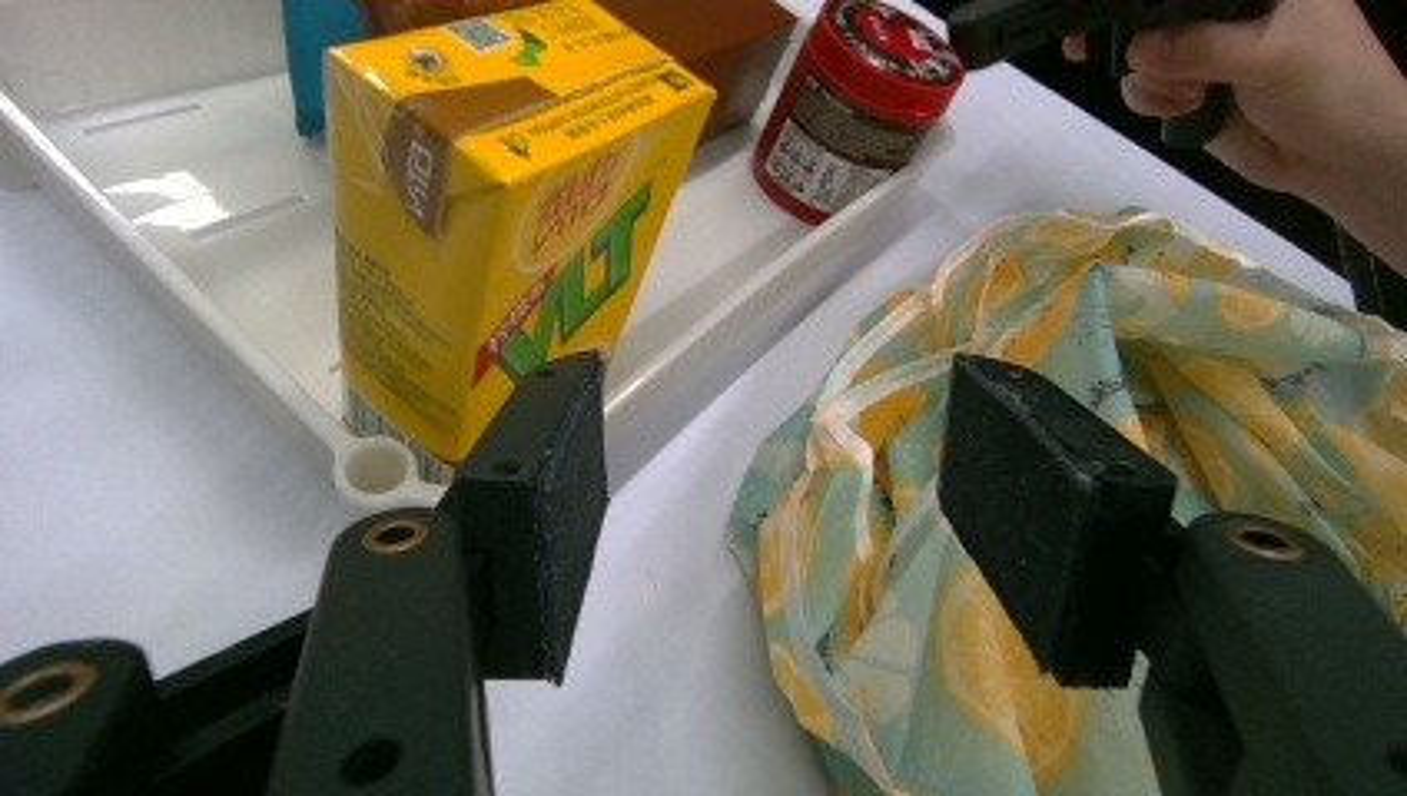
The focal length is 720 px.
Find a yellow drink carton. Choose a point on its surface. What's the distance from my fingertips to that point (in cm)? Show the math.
Where the fingertips would meet: at (767, 410), depth ≈ 11.2 cm
Yellow drink carton: at (499, 200), depth ≈ 11.7 cm
Forward = object depth - fingertip depth = 11.7 - 11.2 = 0.5 cm
Right of the fingertips ≈ -4.3 cm
Down from the fingertips ≈ -3.4 cm
Distance = sqrt(forward^2 + right^2 + down^2) = sqrt(0.5^2 + (-4.3)^2 + (-3.4)^2) = 5.5 cm
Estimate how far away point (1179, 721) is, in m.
0.066
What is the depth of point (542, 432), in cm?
8.4
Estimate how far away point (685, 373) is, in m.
0.232
